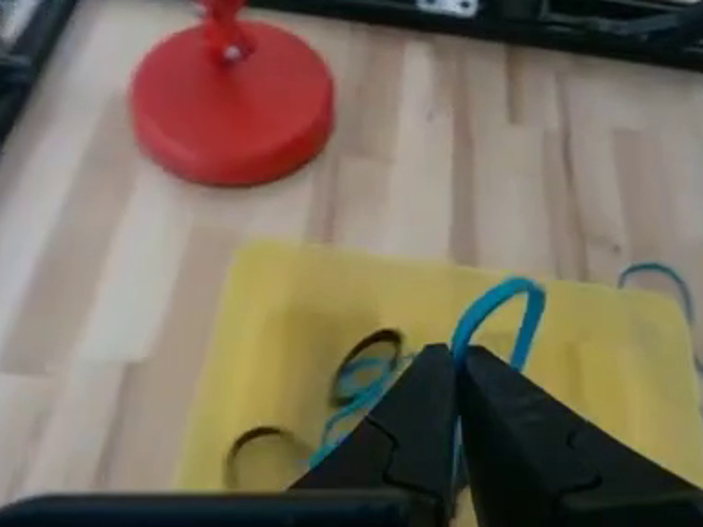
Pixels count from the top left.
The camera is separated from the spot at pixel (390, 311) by 37.4 centimeters.
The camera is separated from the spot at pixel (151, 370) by 35.6 centimeters.
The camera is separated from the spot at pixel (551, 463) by 6.2 centimeters.
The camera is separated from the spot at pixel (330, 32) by 51.0 centimeters.
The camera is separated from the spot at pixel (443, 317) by 37.0 centimeters.
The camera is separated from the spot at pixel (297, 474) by 32.8 centimeters.
